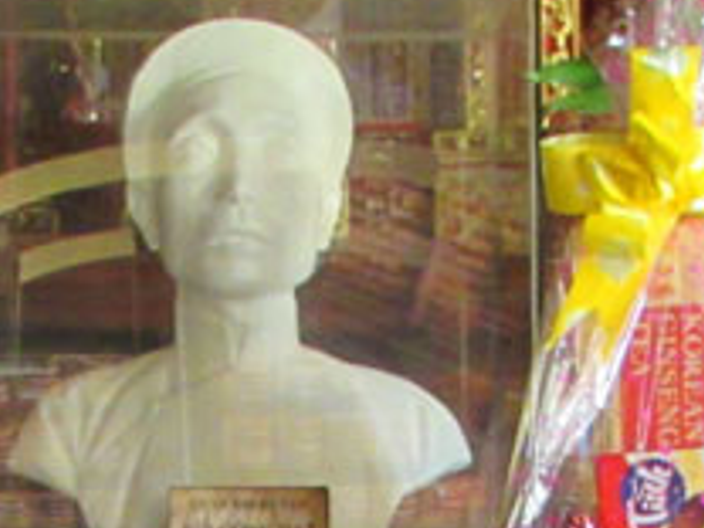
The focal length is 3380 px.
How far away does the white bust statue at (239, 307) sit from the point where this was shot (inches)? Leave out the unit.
106.8
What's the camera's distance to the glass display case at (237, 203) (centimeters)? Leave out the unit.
269.9
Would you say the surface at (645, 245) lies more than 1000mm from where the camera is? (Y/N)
Y
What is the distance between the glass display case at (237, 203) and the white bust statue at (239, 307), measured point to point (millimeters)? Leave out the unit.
83
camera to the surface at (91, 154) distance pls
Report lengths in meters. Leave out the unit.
2.721
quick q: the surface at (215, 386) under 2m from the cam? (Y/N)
N
